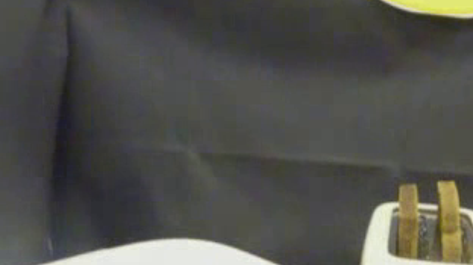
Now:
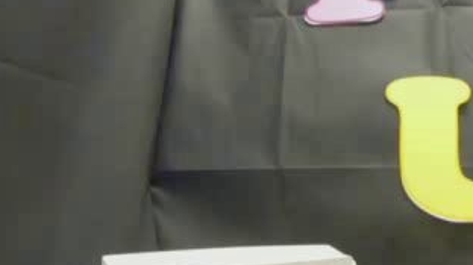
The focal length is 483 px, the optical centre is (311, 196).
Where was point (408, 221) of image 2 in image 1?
[356, 8]
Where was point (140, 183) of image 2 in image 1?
out of view
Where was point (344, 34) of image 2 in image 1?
out of view
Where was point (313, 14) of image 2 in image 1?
out of view
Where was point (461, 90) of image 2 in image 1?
out of view
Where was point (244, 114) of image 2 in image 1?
out of view
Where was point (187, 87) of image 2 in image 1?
out of view
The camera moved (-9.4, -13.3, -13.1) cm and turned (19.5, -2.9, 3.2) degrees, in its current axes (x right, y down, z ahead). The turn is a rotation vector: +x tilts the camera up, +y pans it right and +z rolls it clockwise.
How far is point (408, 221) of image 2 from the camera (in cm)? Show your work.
In image 1: (356, 8)
Lens distortion: too large to triangulate
Depth by eye ≈ 94.1 cm
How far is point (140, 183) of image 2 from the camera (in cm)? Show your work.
In image 1: out of view, so can't triangulate
Depth by eye ≈ 103.1 cm
